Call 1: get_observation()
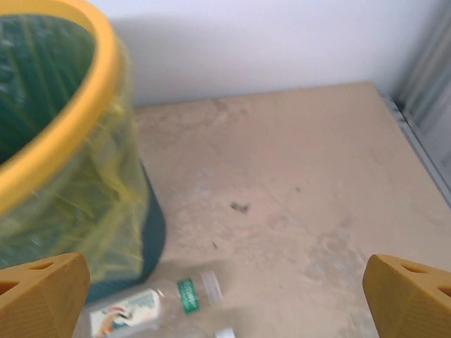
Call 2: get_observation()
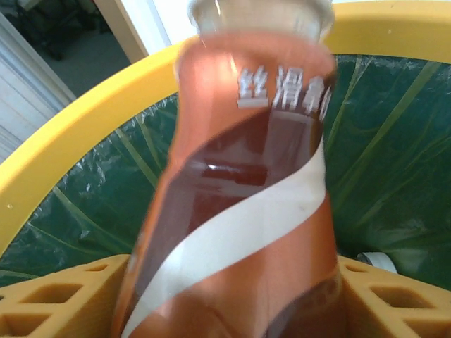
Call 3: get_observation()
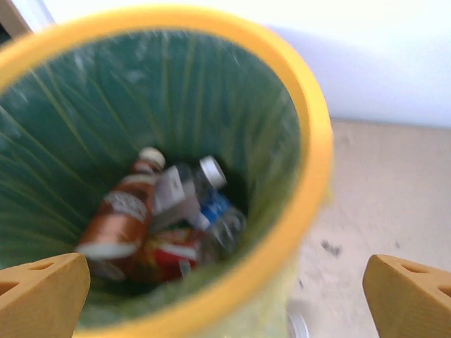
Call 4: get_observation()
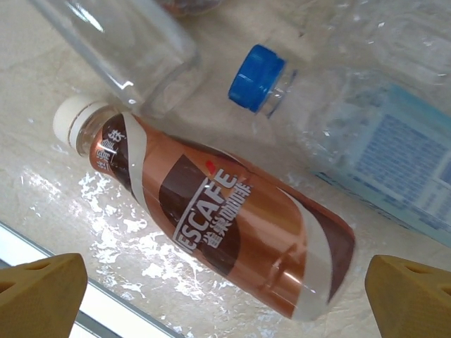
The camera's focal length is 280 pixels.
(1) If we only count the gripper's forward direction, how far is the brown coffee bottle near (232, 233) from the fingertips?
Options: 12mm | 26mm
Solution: 26mm
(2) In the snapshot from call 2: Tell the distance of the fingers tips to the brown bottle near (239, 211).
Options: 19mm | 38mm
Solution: 38mm
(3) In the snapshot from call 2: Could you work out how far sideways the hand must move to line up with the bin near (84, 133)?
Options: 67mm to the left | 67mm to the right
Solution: 67mm to the left
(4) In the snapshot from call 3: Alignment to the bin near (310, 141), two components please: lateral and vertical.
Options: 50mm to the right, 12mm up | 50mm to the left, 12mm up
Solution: 50mm to the right, 12mm up
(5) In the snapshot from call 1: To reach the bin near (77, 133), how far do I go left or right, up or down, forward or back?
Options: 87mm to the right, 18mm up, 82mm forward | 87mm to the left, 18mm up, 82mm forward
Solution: 87mm to the left, 18mm up, 82mm forward
